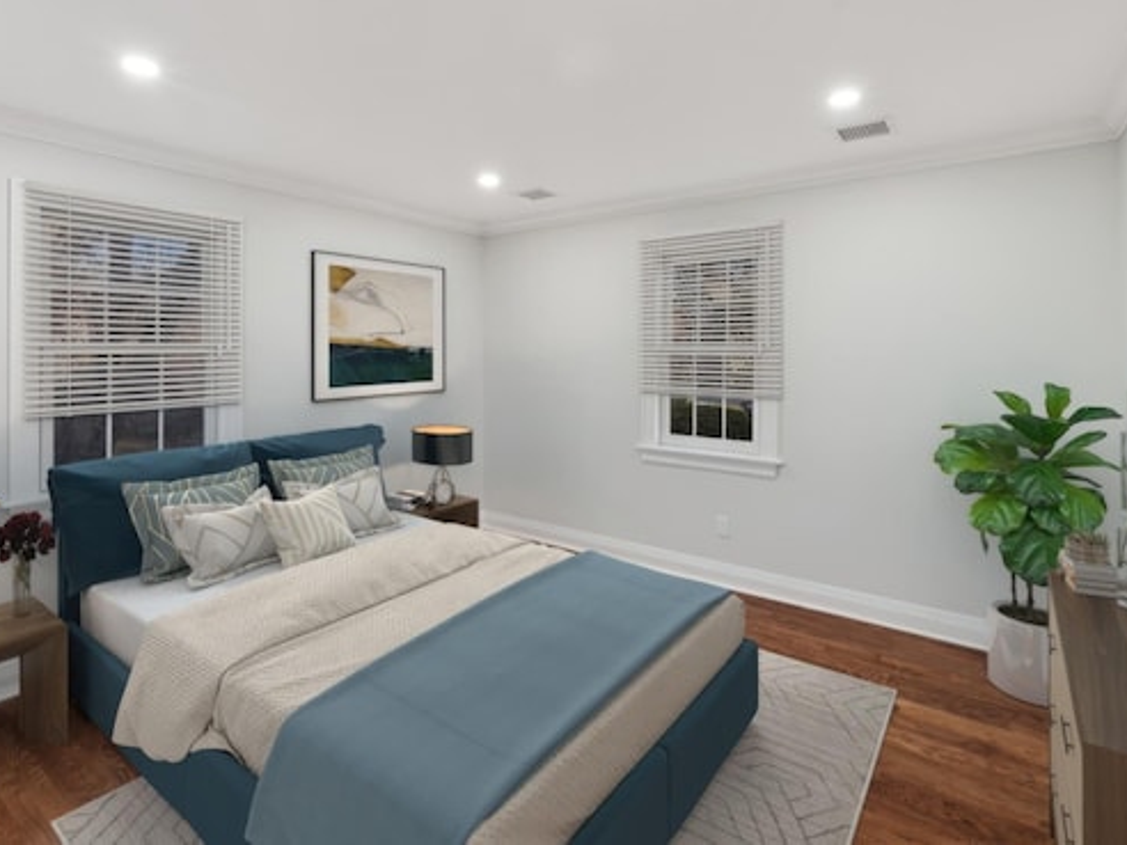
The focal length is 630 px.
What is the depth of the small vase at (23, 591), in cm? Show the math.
Opposite edges: (23, 558), (21, 618)
True span ~ 24.5 cm
Span in pixels = sqrt((23 - 21)**2 + (618 - 558)**2) = 60 px
Depth = focal length * true span / span in pixels = 630 * 24.5 / 60 = 257.2 cm
